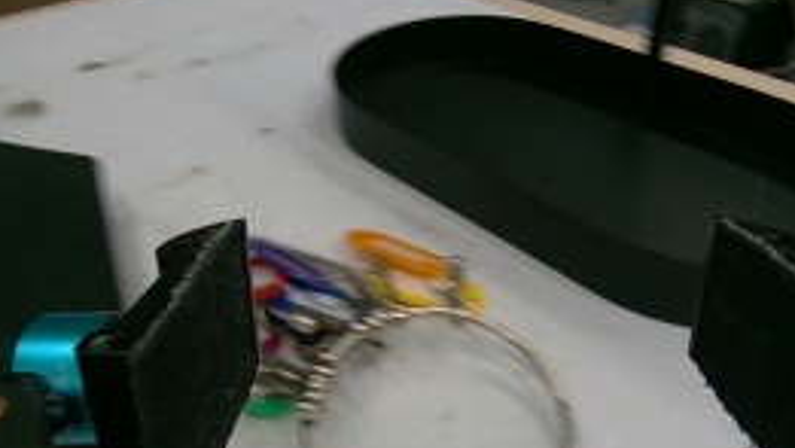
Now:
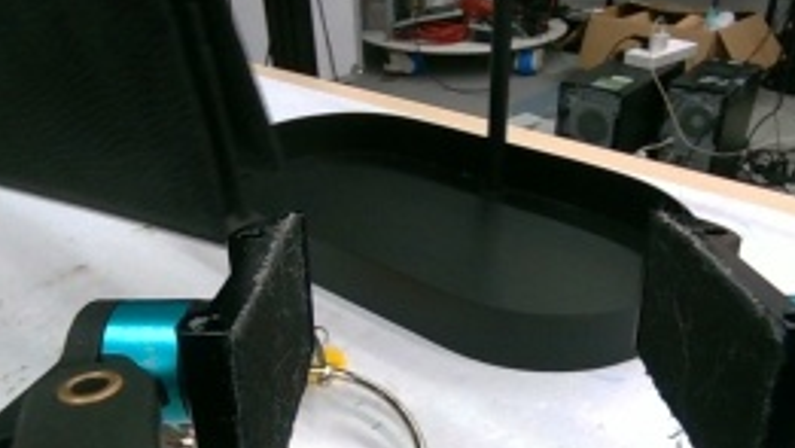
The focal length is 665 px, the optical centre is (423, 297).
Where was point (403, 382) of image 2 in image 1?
[549, 330]
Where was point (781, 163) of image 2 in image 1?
out of view
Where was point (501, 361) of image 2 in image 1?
[657, 313]
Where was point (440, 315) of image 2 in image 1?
[595, 257]
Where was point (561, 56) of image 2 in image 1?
out of view
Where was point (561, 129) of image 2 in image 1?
[675, 45]
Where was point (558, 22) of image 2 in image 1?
out of view
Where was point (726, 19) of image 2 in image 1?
out of view
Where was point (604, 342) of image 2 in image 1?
hidden
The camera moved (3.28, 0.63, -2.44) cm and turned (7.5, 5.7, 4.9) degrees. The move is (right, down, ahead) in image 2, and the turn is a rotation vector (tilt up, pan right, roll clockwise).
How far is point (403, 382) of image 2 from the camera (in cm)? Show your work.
Same point in image 1: (549, 330)
Lens distortion: small
Corrected for the turn = (549, 330) rotated by (-7.5, -5.7, -4.9) degrees = (489, 409)
Shift in x = 489 - 403 = 86 px
Pixels from centre = 489 - 423 = 66 px
Depth = (focal length × move right - pixels from centre × move ahead) / shift = (665 × 3.28 - 66 × (-2.44)) / 86 = (2181.2 - (-161.04)) / 86 = 2342.24 / 86 = 27.2 cm
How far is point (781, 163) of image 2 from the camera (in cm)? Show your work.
Same point in image 1: out of view, so can't triangulate
Estimated depth ≈ 185.8 cm
